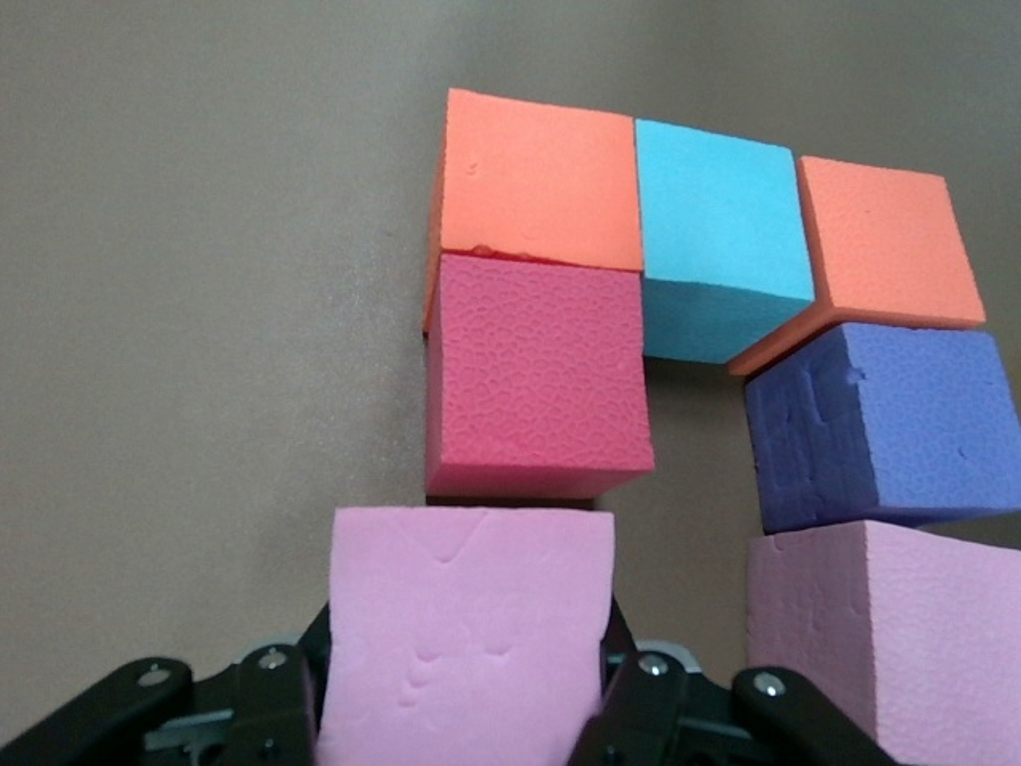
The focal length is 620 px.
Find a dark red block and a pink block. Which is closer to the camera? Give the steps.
Dark red block: pixel (535, 375), depth ≈ 16.8 cm
Pink block: pixel (466, 647), depth ≈ 12.0 cm
Comparison: 12.0 < 16.8
Closer to the camera: pink block
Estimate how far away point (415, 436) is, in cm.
21.8
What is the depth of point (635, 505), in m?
0.226
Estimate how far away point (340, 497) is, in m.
0.206
